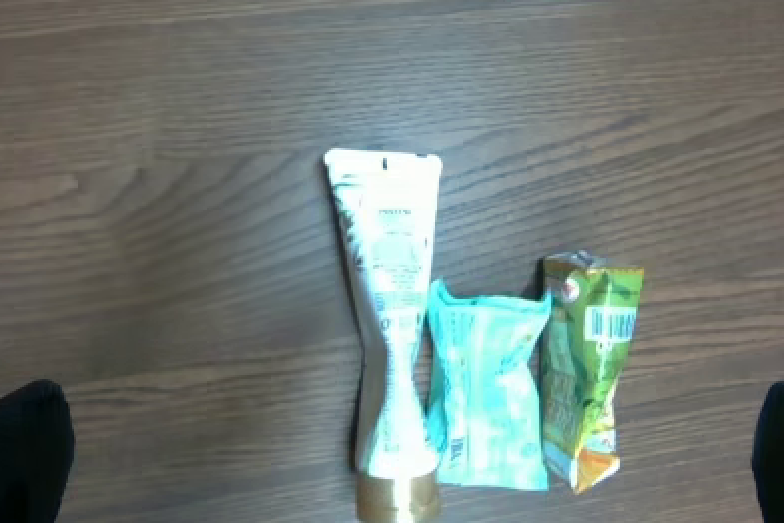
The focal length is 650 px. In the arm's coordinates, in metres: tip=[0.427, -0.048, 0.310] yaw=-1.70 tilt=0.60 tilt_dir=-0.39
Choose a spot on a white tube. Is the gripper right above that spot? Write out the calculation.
White tube: at (383, 183)
Spot straight below the gripper: (310, 300)
Offset right in the image ≈ 0.040 m
Offset up in the image ≈ 0.072 m
Image right, in the arm's axes = (cos(yaw), sin(yaw)) = (cos(-1.70), sin(-1.70)) = (-0.129, -0.992)
Image up, in the arm's axes = (-sin(yaw), cos(yaw)) = (0.992, -0.129)
Move = offset right * image right + offset up * image up = 0.040 * (-0.129, -0.992) + 0.072 * (0.992, -0.129) = (0.066, -0.049) m
Goal = tip + move = (0.427, -0.048) + (0.066, -0.049) = (0.493, -0.097) m
Length of the move = sqrt(0.066^2 + (-0.049)^2) = 0.082 m
Lined up (within 0.02 m)? 0.082 >= 0.02, so no
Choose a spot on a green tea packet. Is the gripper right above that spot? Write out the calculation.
Green tea packet: at (592, 287)
Spot straight below the gripper: (310, 300)
Offset right in the image ≈ 0.158 m
Offset up in the image ≈ 0.011 m
Image right, in the arm's axes = (cos(yaw), sin(yaw)) = (cos(-1.70), sin(-1.70)) = (-0.129, -0.992)
Image up, in the arm's axes = (-sin(yaw), cos(yaw)) = (0.992, -0.129)
Move = offset right * image right + offset up * image up = 0.158 * (-0.129, -0.992) + 0.011 * (0.992, -0.129) = (-0.009, -0.158) m
Goal = tip + move = (0.427, -0.048) + (-0.009, -0.158) = (0.418, -0.206) m
Length of the move = sqrt((-0.009)^2 + (-0.158)^2) = 0.158 m
Lined up (within 0.02 m)? 0.158 >= 0.02, so no
